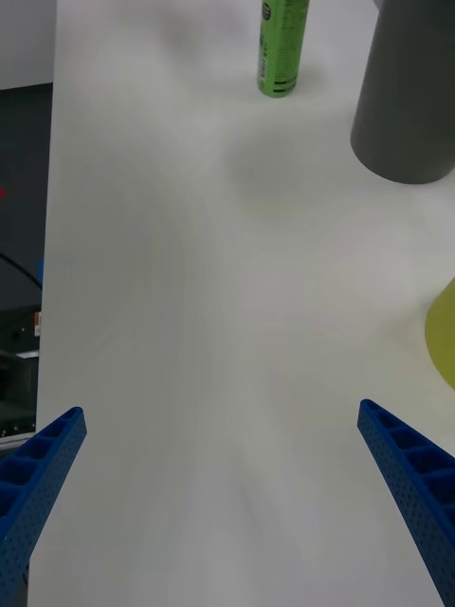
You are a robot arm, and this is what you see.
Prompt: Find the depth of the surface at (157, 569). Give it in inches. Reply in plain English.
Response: The depth at the surface at (157, 569) is 11.9 inches.

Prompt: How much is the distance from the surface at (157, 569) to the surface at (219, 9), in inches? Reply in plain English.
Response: The surface at (219, 9) lies at a distance from the surface at (157, 569) of about 32.4 inches.

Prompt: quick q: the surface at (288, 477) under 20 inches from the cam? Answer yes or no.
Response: yes

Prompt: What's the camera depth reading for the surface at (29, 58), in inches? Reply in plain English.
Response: The surface at (29, 58) lies at roughly 68.4 inches from the camera.

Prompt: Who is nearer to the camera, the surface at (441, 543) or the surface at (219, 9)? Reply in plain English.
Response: In the depth comparison of the surface at (441, 543) and the surface at (219, 9), the closer one is the surface at (441, 543).

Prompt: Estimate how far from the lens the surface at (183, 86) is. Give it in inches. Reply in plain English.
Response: Measured from the camera, the surface at (183, 86) is 22.2 inches away.

